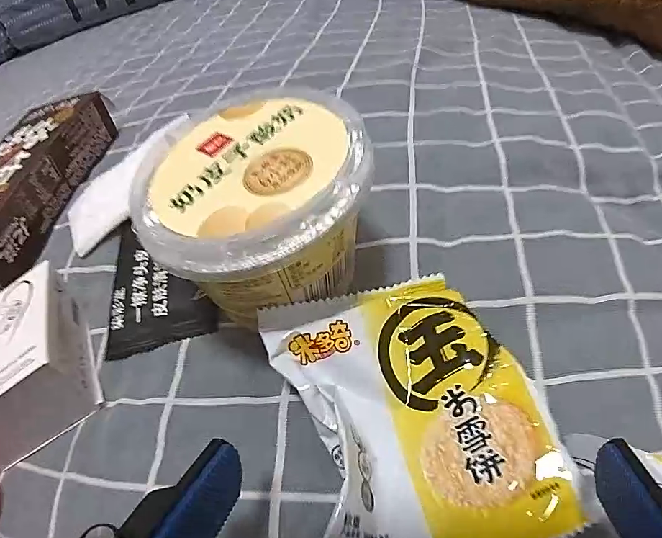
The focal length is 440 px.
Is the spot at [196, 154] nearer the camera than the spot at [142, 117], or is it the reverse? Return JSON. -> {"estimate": "spot at [196, 154]"}
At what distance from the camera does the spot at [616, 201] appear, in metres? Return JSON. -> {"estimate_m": 0.200}
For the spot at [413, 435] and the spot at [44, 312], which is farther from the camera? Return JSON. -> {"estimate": "spot at [44, 312]"}
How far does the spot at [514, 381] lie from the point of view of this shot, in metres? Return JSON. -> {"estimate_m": 0.134}
